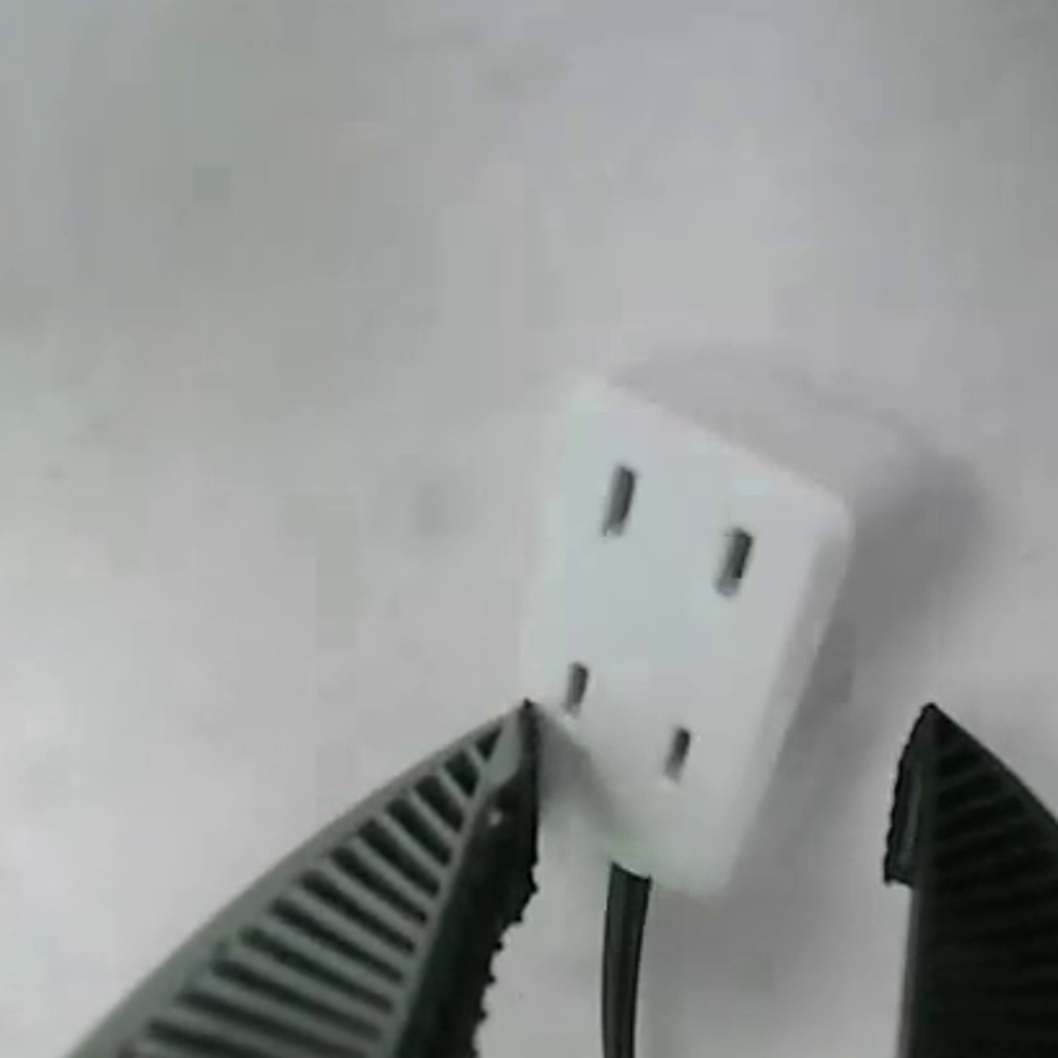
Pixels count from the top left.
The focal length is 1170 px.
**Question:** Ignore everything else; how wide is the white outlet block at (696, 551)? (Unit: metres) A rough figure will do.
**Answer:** Roughly 0.03 metres.

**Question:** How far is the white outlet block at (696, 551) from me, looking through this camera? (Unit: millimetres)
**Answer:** 119 millimetres.

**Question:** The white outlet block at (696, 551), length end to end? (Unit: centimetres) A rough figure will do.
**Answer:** That's around 5 centimetres.

